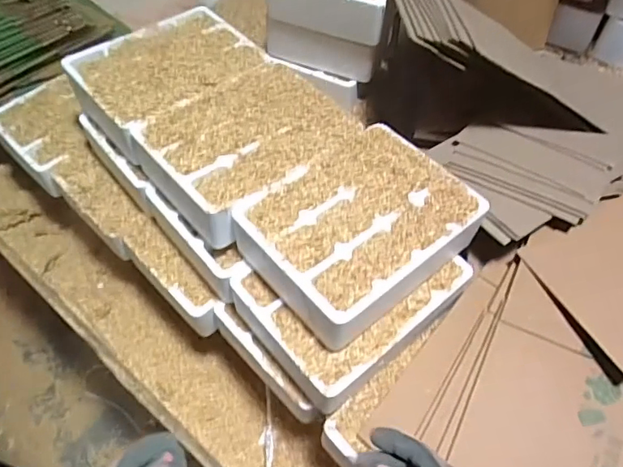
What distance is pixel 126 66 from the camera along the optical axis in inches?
26.71

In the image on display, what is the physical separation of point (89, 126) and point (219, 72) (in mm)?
206

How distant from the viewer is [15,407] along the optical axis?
1336 millimetres

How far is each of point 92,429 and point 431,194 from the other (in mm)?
1206

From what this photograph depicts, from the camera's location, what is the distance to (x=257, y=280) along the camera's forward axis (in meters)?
0.584

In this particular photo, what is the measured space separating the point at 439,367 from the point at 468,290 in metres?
0.111

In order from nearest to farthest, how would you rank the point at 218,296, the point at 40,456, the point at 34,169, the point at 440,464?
the point at 440,464
the point at 218,296
the point at 34,169
the point at 40,456

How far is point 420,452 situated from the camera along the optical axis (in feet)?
1.340

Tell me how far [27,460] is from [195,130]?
3.623ft

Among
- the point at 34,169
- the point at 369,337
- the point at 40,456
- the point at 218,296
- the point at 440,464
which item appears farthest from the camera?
the point at 40,456

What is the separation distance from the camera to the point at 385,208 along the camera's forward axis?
0.559 meters

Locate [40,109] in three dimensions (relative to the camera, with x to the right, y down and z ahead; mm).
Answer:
(-457, -208, 832)

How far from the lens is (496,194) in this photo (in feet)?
2.078

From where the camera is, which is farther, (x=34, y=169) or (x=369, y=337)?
(x=34, y=169)

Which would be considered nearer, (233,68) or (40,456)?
(233,68)

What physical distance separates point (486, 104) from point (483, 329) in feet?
1.022

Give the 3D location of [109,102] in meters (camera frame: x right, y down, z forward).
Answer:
(-0.261, -0.169, 0.637)

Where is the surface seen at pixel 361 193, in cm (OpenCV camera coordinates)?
(5.7, -4.6, 57.0)

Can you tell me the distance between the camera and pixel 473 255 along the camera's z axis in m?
0.651

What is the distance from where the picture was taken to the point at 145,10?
1100 millimetres

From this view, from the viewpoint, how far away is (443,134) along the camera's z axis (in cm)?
71.5

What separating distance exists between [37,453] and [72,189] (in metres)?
0.884
